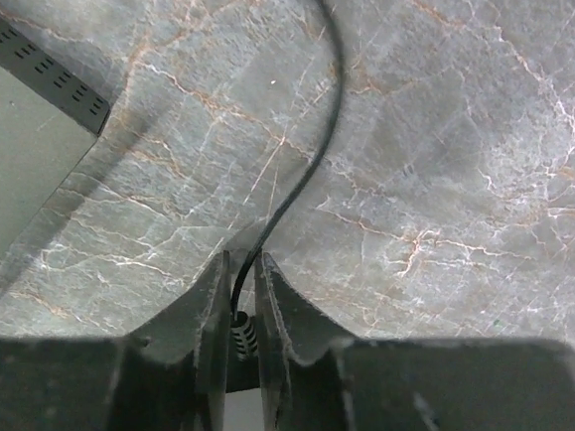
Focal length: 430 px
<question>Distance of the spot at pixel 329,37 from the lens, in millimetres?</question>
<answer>120 mm</answer>
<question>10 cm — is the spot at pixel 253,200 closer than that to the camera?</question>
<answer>no</answer>
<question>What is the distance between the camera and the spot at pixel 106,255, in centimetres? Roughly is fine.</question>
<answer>14 cm</answer>
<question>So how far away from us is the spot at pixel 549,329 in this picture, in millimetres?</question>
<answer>213 mm</answer>
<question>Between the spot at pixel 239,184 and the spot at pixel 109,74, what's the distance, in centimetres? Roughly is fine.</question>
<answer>5 cm</answer>
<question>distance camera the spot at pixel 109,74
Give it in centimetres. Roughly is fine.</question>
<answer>11 cm</answer>
